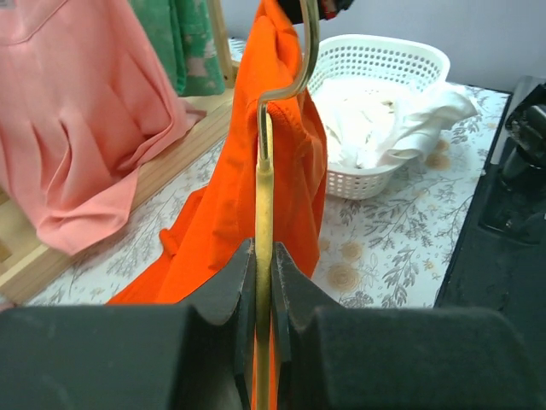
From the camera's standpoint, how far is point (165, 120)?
1.643ft

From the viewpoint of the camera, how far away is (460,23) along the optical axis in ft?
2.054

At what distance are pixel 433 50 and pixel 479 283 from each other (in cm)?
40.5

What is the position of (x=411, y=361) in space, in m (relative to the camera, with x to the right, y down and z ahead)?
(0.013, 0.014, 0.031)

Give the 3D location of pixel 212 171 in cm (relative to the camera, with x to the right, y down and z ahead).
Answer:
(-9.4, -6.4, 57.9)

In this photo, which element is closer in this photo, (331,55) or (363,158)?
(363,158)

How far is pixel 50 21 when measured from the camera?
0.359m

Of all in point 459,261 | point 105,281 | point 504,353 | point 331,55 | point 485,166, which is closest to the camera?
point 504,353

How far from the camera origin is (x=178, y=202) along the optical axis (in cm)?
54.2

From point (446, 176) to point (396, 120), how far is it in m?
0.143

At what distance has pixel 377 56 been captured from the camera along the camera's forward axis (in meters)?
0.643

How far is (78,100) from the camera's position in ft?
1.360

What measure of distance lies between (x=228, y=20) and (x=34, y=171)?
2.226 feet

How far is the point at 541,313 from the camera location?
37.4cm

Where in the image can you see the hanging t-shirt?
(247, 171)

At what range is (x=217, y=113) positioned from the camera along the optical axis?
59.4cm

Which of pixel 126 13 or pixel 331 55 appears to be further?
pixel 331 55

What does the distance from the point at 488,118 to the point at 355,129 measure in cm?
26.5

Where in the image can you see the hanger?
(265, 196)
